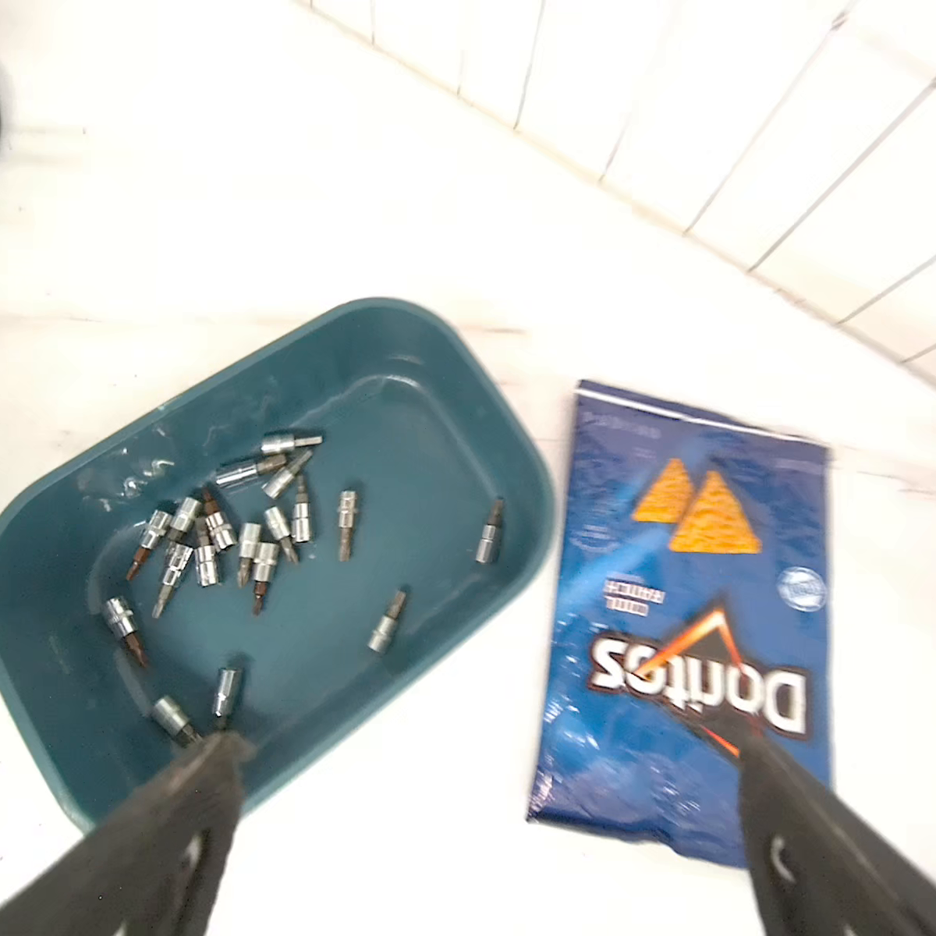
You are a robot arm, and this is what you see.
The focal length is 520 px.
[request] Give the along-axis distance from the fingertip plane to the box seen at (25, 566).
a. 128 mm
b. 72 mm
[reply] a.
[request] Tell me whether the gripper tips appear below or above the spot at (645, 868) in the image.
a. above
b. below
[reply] a.
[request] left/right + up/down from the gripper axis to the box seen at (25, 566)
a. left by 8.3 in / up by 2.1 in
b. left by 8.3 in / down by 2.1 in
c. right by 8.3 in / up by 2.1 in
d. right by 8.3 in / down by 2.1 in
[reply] b.
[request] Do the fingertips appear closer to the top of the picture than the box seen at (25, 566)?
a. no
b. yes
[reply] a.
